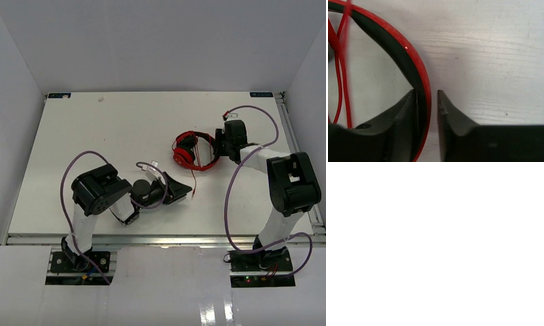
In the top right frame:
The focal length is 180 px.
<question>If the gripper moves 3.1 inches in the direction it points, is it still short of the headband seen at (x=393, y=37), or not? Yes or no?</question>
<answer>No</answer>
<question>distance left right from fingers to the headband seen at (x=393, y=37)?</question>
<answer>1.1 inches to the left</answer>
